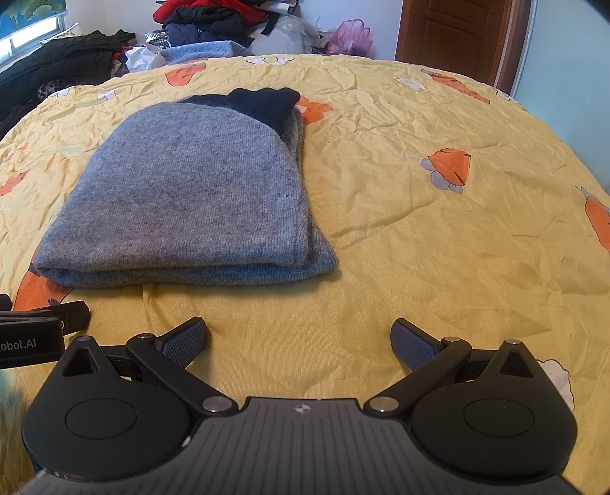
Prompt: Which is farther from the spot the photo was taken from, point column 527, row 319 or point column 435, row 80? Reply in plain English.
Response: Point column 435, row 80 is more distant.

Prompt: delta depth point column 388, row 29 vs point column 291, row 420? Use cm. Reply in plain English.
Response: About 154.7 cm.

Prompt: In terms of depth, which comes first from the camera: point column 487, row 291 or point column 487, row 58? Reply in plain English.
Response: Point column 487, row 291 sits closer.

Prompt: What distance separates point column 302, row 114 from the camera? Use cm. Reply in plain English.
Response: 31.4 cm, roughly.

Prompt: What distance separates point column 291, row 420 from point column 527, row 319? Use cm. Reply in plain English.
Response: I'd say 18.0 cm.

Prompt: Please estimate how far point column 435, row 80 lies from point column 302, row 114. Use cm. Reply in plain English.
Response: Straight line: 39.5 cm.

